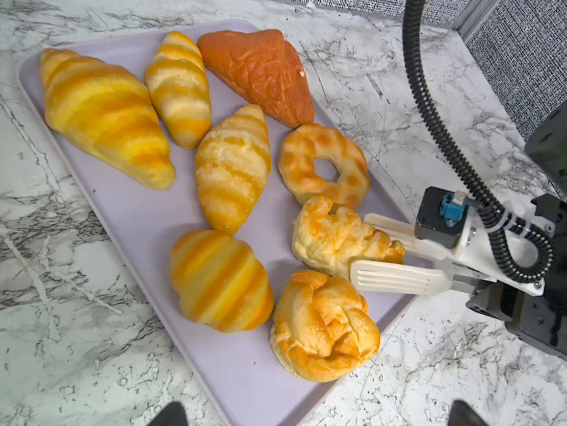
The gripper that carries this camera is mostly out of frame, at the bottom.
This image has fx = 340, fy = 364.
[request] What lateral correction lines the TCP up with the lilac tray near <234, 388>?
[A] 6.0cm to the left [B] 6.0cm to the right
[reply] A
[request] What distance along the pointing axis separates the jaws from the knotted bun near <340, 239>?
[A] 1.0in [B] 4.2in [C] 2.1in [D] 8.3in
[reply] D
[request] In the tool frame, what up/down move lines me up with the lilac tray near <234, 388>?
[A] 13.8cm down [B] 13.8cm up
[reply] A
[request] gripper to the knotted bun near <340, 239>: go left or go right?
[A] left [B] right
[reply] B
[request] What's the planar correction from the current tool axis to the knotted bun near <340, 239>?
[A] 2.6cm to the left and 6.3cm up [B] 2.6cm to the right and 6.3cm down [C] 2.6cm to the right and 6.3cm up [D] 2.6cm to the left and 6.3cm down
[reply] B
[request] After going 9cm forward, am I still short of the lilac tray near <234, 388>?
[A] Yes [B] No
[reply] A
